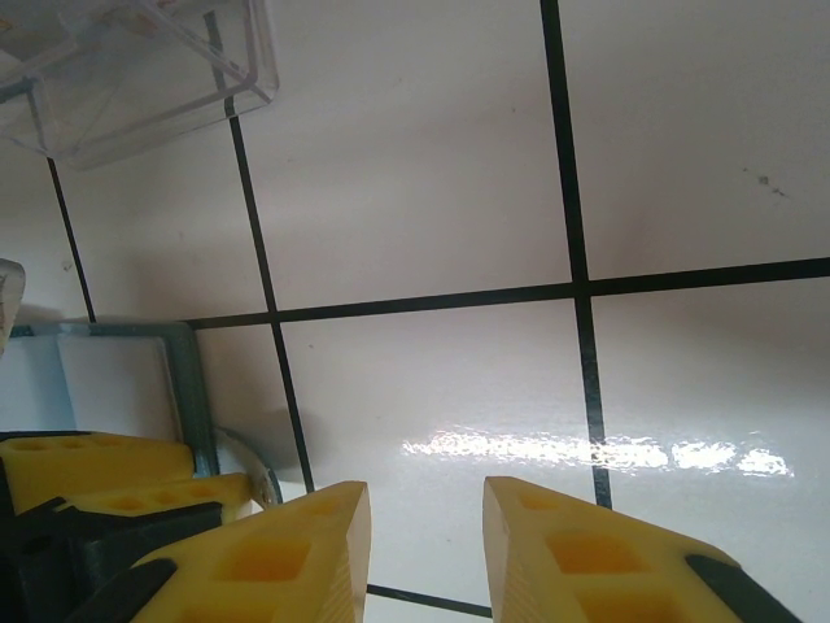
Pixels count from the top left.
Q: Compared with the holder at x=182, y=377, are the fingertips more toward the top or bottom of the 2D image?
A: bottom
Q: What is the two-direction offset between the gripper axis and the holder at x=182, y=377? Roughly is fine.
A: left by 9 centimetres, down by 3 centimetres
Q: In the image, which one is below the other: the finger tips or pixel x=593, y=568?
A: pixel x=593, y=568
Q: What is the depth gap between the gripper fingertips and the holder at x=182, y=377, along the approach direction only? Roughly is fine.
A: ~9 centimetres
